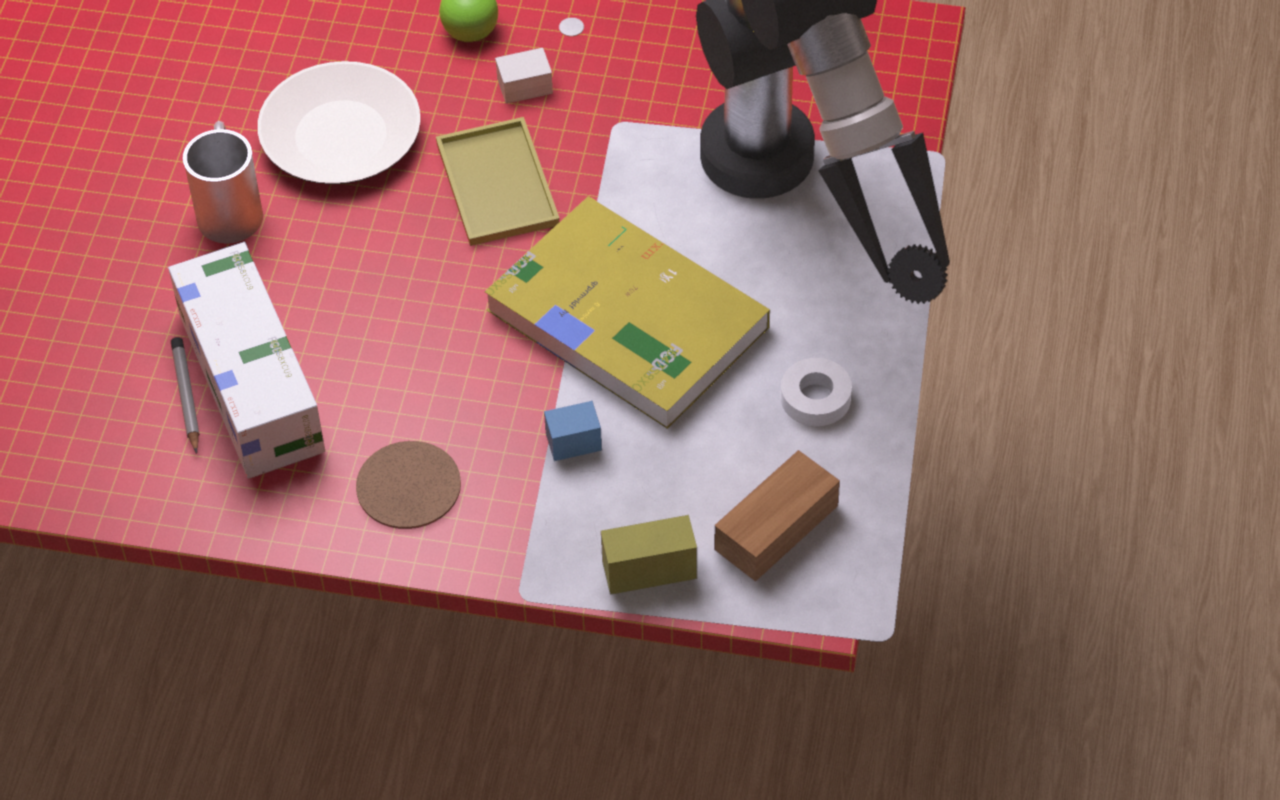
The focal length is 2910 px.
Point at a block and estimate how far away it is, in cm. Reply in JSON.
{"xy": [776, 515], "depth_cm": 259.1}
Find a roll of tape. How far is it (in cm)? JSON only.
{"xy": [813, 407], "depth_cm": 268.8}
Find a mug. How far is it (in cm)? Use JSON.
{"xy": [223, 185], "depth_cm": 277.6}
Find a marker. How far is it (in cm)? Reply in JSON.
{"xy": [185, 391], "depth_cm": 272.2}
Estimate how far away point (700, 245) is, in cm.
283.1
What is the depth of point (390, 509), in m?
2.647
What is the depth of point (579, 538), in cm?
262.8
